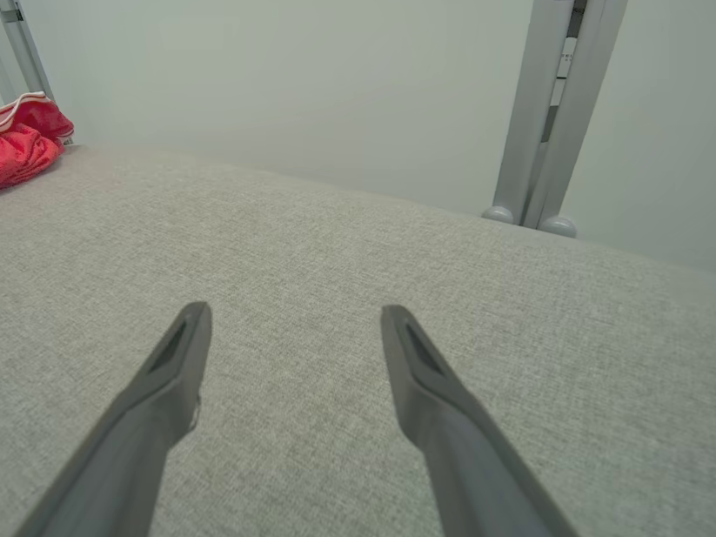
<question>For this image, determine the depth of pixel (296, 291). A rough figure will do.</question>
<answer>21cm</answer>
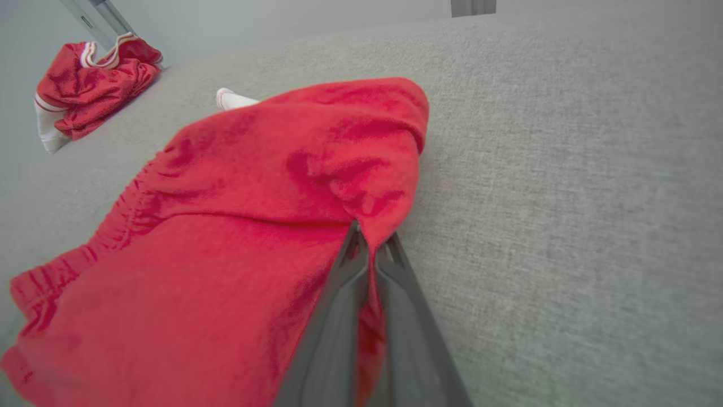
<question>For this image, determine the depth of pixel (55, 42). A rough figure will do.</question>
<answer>67cm</answer>
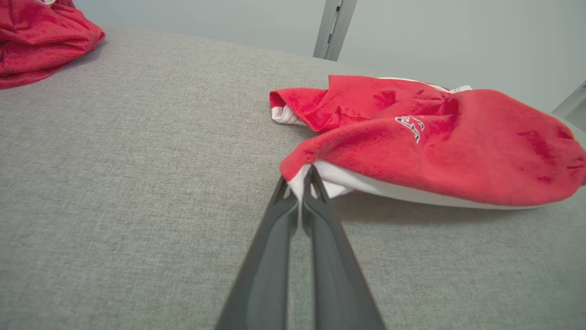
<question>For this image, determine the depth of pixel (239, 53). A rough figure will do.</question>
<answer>31cm</answer>
